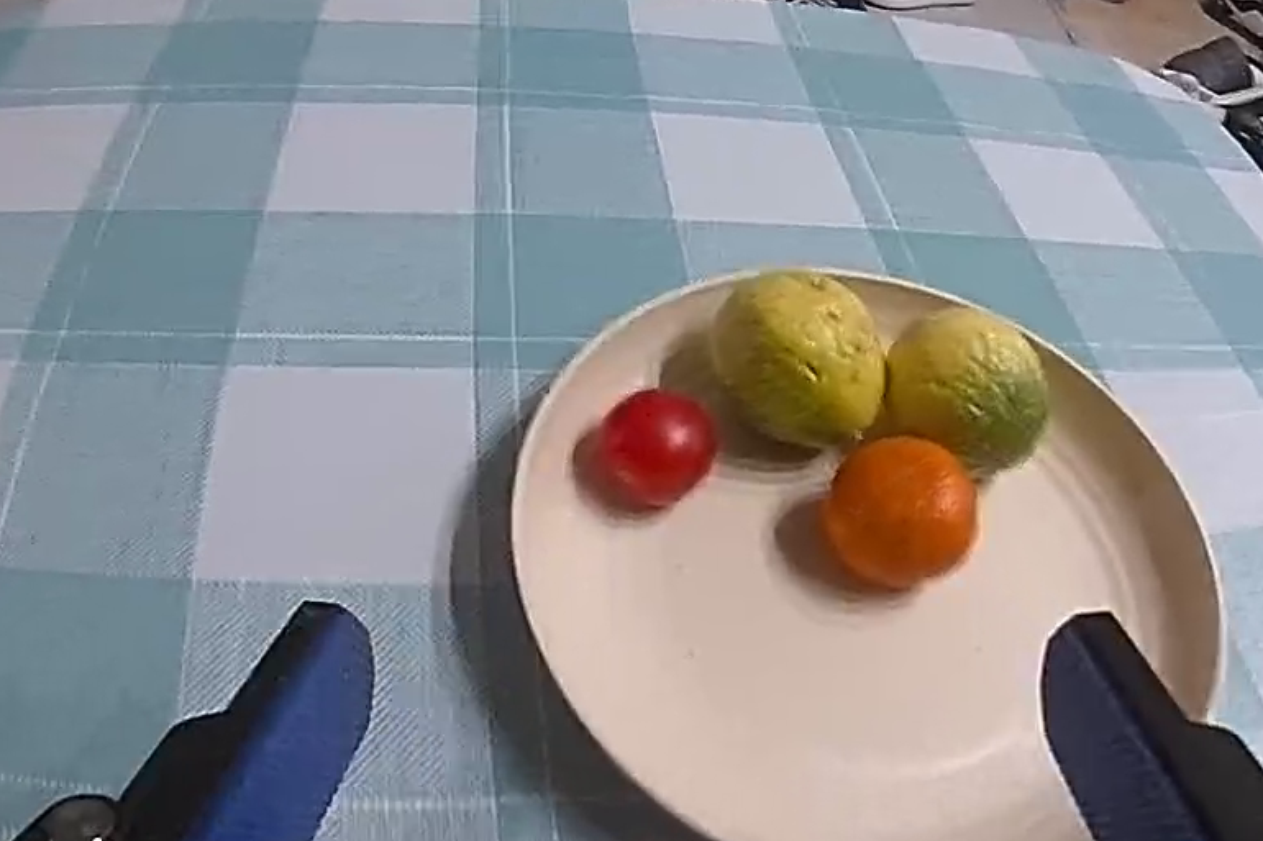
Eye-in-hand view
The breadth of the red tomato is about 3.6 centimetres.
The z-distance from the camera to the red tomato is 29.3 centimetres.
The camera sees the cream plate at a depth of 25.9 centimetres.
